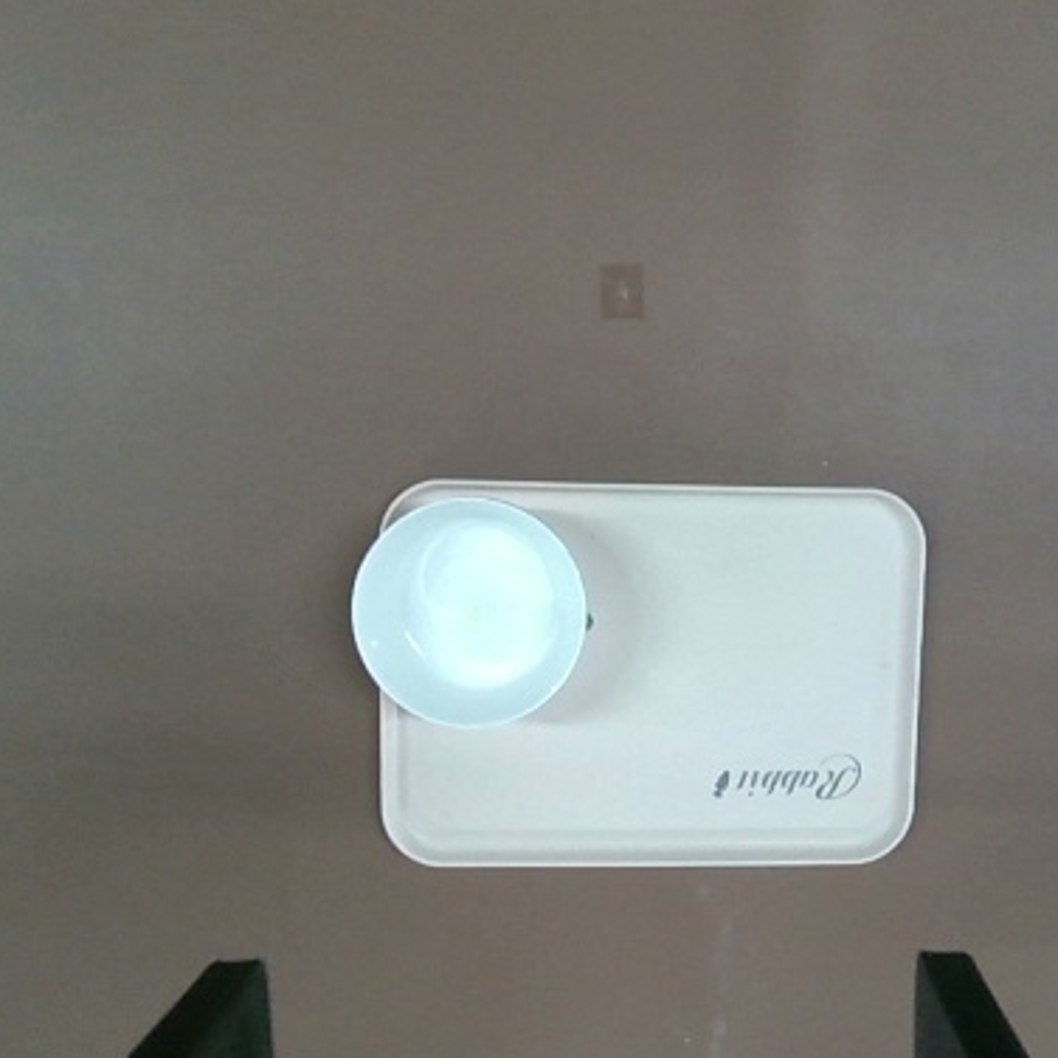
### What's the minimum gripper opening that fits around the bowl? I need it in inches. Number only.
4.7

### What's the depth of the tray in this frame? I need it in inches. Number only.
24.8

